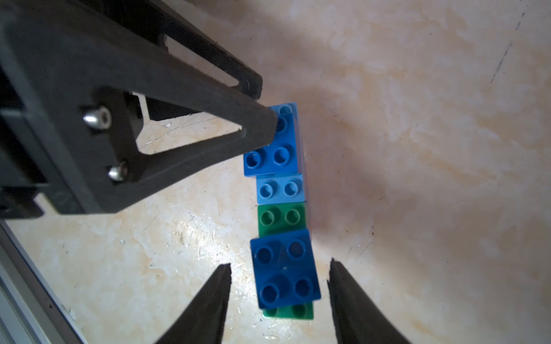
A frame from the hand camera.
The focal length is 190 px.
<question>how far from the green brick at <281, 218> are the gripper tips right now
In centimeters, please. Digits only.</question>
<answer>2.9</answer>
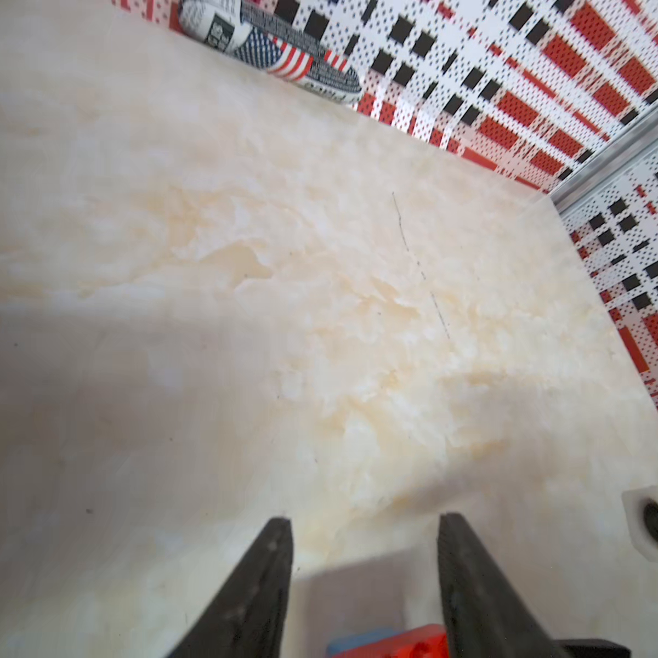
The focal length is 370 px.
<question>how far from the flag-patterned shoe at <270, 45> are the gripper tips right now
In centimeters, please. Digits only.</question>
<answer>34.8</answer>
